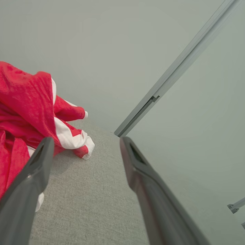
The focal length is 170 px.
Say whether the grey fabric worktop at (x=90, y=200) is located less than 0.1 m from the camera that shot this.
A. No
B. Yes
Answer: A
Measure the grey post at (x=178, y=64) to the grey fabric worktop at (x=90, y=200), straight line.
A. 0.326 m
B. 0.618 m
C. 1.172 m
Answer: B
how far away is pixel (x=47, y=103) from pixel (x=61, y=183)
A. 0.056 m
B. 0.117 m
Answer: B
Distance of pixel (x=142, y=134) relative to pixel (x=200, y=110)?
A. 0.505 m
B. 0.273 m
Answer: B
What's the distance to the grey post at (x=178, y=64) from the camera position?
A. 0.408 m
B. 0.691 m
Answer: B
